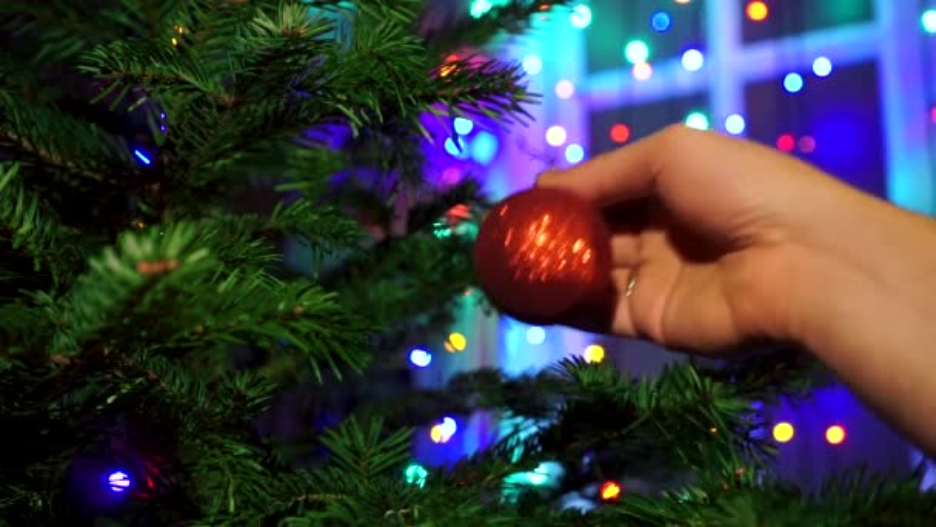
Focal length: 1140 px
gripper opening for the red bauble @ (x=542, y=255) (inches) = 2.4
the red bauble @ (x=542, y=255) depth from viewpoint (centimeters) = 48.4
